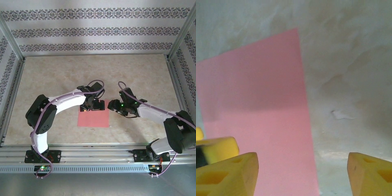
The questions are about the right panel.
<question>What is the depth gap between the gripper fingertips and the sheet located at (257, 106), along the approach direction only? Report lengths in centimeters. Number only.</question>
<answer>8</answer>
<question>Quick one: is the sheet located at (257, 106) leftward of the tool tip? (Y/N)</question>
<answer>Y</answer>
